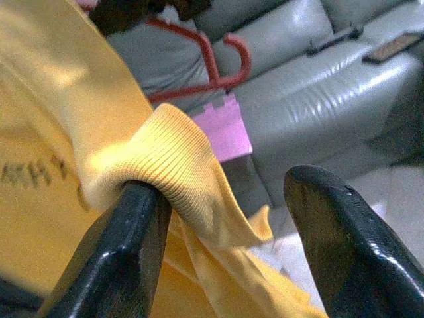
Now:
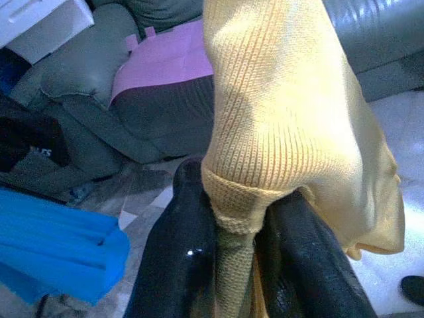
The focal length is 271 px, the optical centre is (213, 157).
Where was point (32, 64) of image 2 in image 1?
hidden
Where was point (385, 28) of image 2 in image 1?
[344, 119]
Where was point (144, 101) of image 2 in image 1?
hidden
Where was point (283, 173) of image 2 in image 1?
moved
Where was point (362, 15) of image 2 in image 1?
[319, 111]
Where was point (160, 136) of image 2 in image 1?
hidden
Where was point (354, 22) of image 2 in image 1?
[314, 117]
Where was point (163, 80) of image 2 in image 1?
hidden
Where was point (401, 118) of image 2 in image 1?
[384, 195]
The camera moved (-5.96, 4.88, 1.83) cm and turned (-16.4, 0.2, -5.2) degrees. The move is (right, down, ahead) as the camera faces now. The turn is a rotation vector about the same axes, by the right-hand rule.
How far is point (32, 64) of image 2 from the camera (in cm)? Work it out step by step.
In image 1: hidden, so can't triangulate
Depth ≈ 99.2 cm
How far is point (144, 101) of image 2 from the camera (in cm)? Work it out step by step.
In image 1: hidden, so can't triangulate
Depth ≈ 83.9 cm
